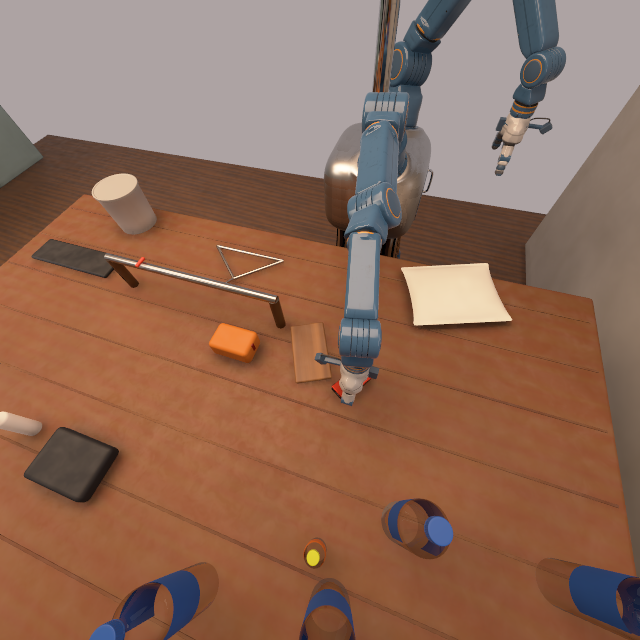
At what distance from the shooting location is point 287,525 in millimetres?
646

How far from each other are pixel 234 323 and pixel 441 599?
0.798 m

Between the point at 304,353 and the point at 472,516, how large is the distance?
531 mm

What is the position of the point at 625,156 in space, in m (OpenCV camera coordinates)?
(1.397, -0.747, 1.379)

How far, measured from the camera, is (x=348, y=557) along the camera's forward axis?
2.010 ft

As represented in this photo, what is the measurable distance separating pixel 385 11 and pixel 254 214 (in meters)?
1.990

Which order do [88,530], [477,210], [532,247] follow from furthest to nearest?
[477,210] > [532,247] > [88,530]

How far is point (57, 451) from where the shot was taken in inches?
27.92

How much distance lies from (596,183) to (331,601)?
2109 mm

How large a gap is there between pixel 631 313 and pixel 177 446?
1581 millimetres

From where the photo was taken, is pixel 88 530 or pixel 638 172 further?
pixel 638 172

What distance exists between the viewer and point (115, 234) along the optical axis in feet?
3.820

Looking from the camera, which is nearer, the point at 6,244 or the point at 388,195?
the point at 388,195

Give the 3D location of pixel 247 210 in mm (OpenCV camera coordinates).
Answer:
(-632, -955, 2632)

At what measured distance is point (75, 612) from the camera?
58.7 cm

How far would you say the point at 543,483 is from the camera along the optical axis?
0.664 meters

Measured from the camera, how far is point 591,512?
0.634 metres

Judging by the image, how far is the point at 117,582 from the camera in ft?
1.995

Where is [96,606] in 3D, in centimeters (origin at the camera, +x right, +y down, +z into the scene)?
(-43.7, 56.0, 59.0)

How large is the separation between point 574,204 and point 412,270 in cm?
145.8

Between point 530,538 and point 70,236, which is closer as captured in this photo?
point 530,538

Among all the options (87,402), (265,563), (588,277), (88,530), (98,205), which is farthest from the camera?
(588,277)

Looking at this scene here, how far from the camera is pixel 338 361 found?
2.146 ft
